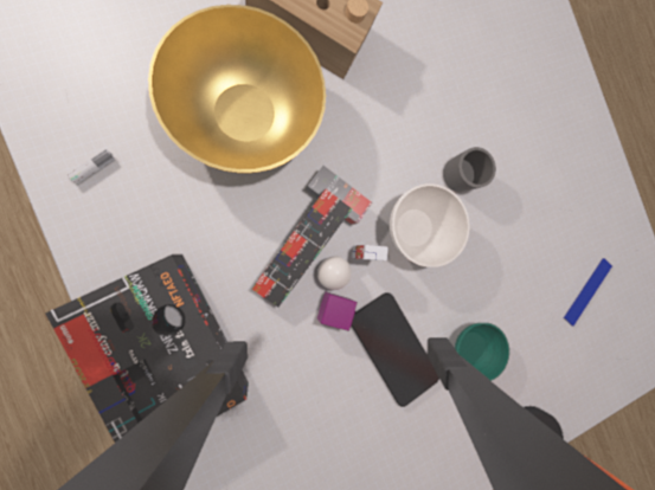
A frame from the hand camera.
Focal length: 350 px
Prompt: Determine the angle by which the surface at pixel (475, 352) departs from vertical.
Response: 89 deg

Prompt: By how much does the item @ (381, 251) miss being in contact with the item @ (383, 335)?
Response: 5 cm

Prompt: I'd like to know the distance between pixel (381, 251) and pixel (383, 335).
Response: 13 cm

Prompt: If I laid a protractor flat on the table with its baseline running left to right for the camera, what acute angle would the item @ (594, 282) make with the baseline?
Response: 49 deg

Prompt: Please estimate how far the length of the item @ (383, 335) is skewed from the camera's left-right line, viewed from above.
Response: 59 deg

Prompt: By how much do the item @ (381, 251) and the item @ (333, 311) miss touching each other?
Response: 5 cm

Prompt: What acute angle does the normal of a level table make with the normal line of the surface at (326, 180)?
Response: 0 deg

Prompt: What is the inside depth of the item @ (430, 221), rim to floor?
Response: 5 cm

